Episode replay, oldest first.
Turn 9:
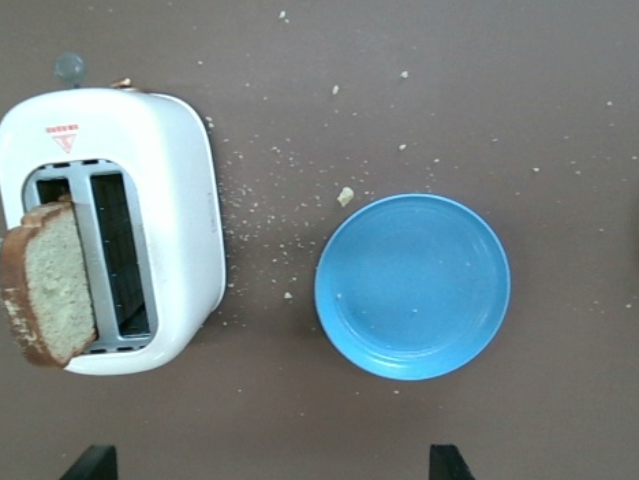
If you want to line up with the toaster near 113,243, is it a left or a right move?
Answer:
left
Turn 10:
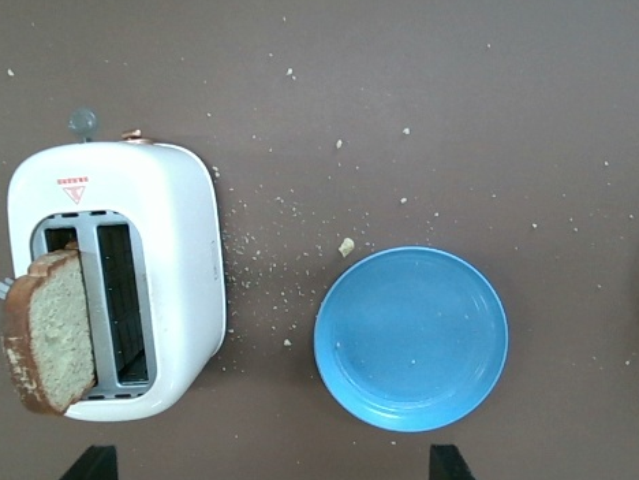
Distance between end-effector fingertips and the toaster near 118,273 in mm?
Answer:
312
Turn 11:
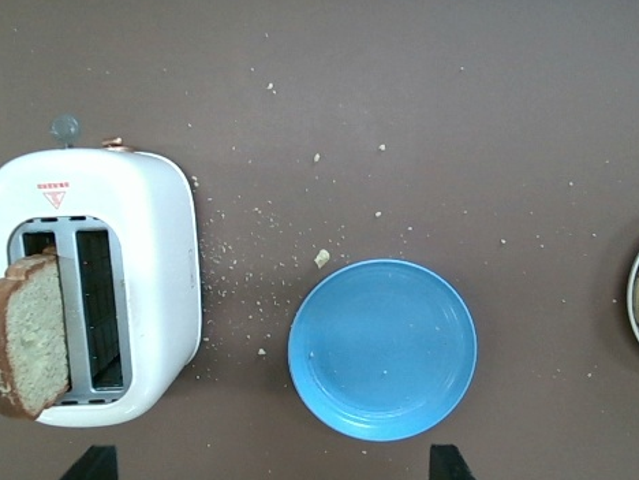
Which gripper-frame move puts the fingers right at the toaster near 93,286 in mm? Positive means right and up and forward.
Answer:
(-166, 14, 268)
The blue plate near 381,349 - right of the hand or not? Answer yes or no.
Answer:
yes
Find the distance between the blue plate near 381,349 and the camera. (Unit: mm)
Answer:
573
